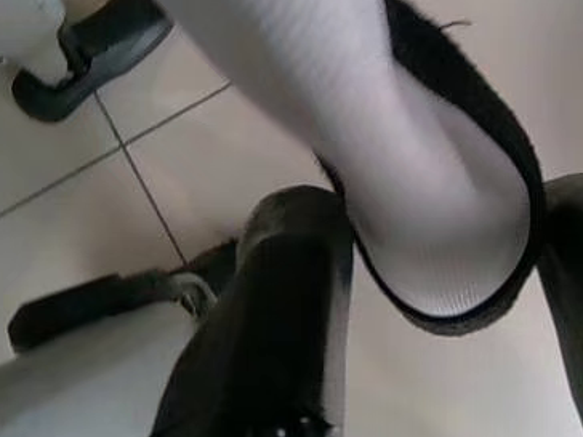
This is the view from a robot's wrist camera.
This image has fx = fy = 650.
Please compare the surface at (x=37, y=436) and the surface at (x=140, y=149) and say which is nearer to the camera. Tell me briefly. The surface at (x=37, y=436) is in front.
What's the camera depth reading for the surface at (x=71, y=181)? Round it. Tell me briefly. Looks like 0.68 m.
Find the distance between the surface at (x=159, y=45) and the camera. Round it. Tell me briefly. Depth: 0.65 m.
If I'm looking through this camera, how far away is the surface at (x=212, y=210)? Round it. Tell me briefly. The depth is 0.65 m.
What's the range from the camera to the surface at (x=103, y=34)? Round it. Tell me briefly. Close to 0.63 m.
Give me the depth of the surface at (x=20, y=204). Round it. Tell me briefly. It's 0.70 m away.
